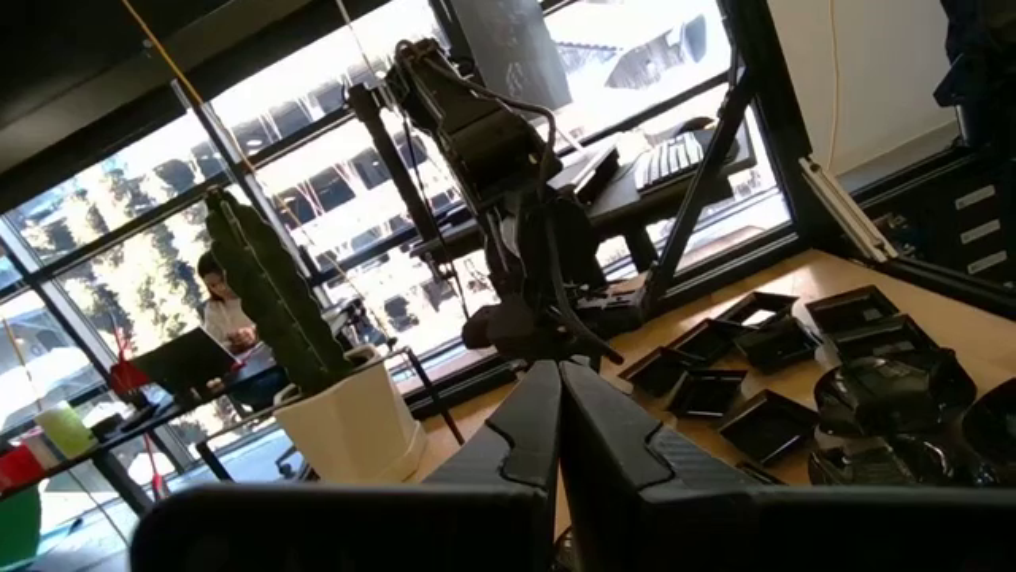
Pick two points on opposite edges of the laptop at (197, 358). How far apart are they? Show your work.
Physical size ≈ 32.4 cm
Edge pixels: (154, 380), (222, 346)
Size in the image = √((222 − 154)² + (380 − 346)²) = 76 px
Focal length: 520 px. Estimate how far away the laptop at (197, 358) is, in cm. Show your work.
Depth = focal length × physical size ÷ size in the image = 520 × 32.4 ÷ 76 = 221.7 cm
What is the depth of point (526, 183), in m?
0.455
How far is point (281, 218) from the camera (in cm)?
320.4
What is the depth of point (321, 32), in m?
2.749
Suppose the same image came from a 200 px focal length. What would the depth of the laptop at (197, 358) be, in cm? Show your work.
Depth = focal length × physical size ÷ size in the image = 200 × 32.4 ÷ 76 = 85.3 cm
